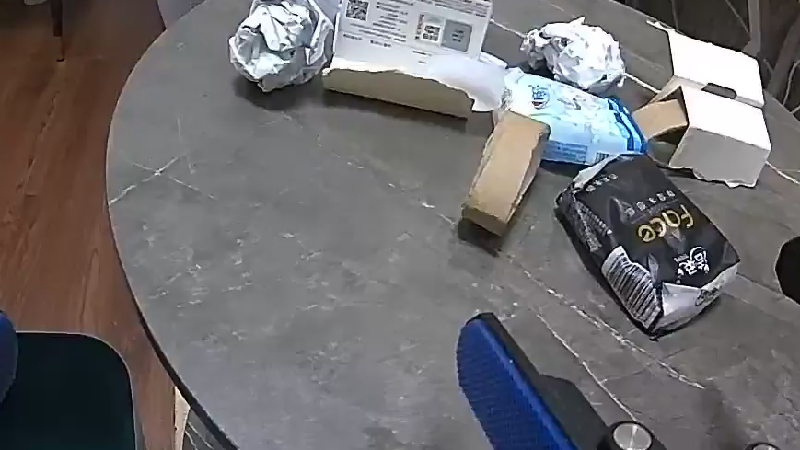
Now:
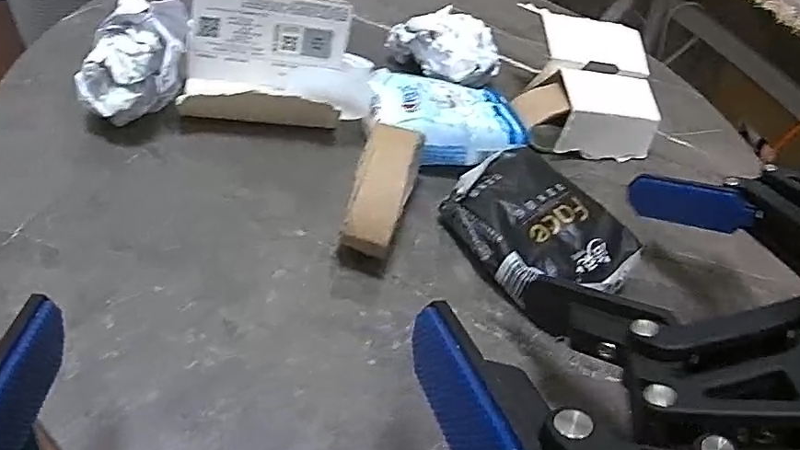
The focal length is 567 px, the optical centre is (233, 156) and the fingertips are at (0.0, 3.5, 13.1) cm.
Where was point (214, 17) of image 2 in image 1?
[363, 1]
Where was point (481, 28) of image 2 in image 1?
[610, 42]
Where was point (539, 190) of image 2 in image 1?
[650, 193]
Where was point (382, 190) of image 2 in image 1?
[506, 170]
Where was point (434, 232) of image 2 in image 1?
[549, 221]
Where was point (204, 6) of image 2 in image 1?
out of view
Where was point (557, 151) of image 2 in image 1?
[671, 166]
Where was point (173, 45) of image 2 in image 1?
[323, 21]
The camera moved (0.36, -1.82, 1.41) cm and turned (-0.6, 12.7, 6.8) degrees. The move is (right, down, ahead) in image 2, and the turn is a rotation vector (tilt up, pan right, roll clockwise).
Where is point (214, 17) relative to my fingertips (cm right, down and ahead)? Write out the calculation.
Match in image 1: (363, 1)
Lens distortion: too large to triangulate
Estimated depth ~ 26.3 cm
Right of the camera = (x - centre x) * depth / focal length = (214 - 233) * 26.3 / 567 = -0.9 cm
Down from the camera = (y - centre y) * depth / focal length = (17 - 156) * 26.3 / 567 = -6.4 cm
Offset = (right, down, depth) - fingertips = (-0.9, -6.4, 26.3) - (0.0, 3.5, 13.1) = (-0.9, -9.9, 13.2) cm
Is that point where the fingertips would close? no
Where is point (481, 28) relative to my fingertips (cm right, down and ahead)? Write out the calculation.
Match in image 1: (610, 42)
Lens distortion: too large to triangulate
Estimated depth ~ 28.3 cm
Right of the camera ~ 13.6 cm
Down from the camera ~ -6.9 cm
Offset = (right, down, depth) - fingertips = (13.6, -6.9, 28.3) - (0.0, 3.5, 13.1) = (13.6, -10.4, 15.2) cm
Is that point where the fingertips would close? no
